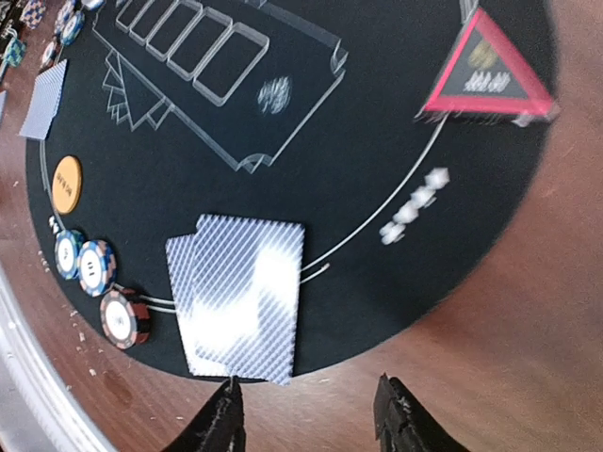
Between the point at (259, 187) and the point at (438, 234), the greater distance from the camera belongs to the point at (259, 187).
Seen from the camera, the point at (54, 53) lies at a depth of 24.9 cm.
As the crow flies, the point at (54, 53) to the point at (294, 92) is 32.1 cm.
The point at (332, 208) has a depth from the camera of 15.0 cm.
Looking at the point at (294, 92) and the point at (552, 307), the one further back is the point at (294, 92).
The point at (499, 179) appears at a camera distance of 12.6 cm.
